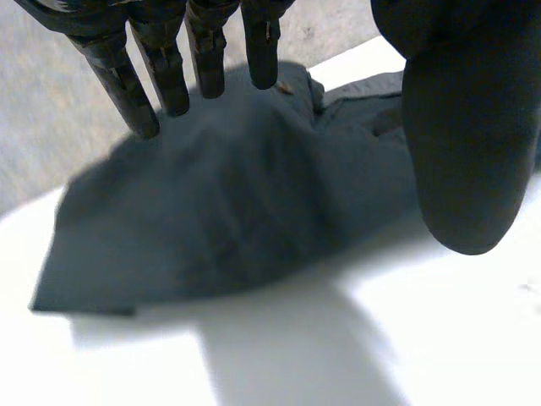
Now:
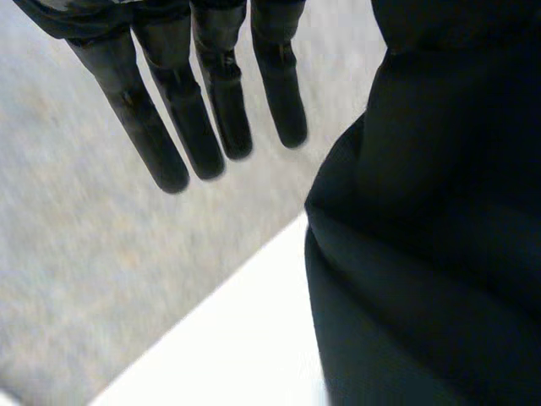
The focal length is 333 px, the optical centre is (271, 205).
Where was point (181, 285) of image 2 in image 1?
[107, 135]
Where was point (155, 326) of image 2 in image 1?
[79, 162]
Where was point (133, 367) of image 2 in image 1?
[55, 190]
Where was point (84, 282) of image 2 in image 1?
[19, 108]
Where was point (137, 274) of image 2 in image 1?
[69, 114]
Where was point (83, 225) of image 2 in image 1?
[22, 55]
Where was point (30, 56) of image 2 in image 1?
out of view
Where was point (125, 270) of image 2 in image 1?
[59, 108]
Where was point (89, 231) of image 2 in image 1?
[28, 62]
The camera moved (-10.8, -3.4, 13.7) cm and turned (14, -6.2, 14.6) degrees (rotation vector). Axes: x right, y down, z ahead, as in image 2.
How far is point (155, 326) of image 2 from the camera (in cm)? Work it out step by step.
Same point in image 1: (79, 162)
Lens distortion: small
Without the rotation = (79, 162) rotated by (-14, 6.2, -14.6) degrees = (127, 287)
Shift in y = 287 - 326 = -39 px
Pixels from centre = 287 - 205 = 82 px
Depth = (focal length * move down - pixels from centre * move ahead) / shift = (333 * (-3.4) - 82 * 13.7) / (-39) = (-1132.2 - 1123.4) / (-39) = -2255.6 / (-39) = 57.8 cm
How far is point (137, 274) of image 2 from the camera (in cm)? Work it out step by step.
Same point in image 1: (69, 114)
Lens distortion: small
Without the rotation = (69, 114) rotated by (-14, 6.2, -14.6) degrees = (113, 244)
Shift in y = 244 - 274 = -30 px
Pixels from centre = 244 - 205 = 39 px
Depth = (focal length * move down - pixels from centre * move ahead) / shift = (333 * (-3.4) - 39 * 13.7) / (-30) = (-1132.2 - 534.3) / (-30) = -1666.5 / (-30) = 55.5 cm
